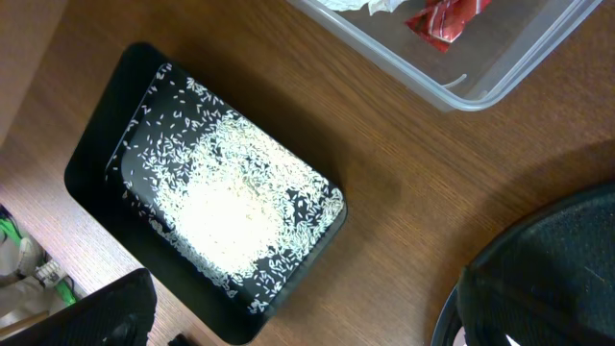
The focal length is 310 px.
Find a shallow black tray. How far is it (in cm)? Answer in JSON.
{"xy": [101, 192], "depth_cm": 36.3}
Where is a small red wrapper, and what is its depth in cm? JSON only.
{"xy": [442, 17], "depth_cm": 23.7}
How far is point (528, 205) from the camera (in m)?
0.26
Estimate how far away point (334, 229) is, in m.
0.30
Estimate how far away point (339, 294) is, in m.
0.30
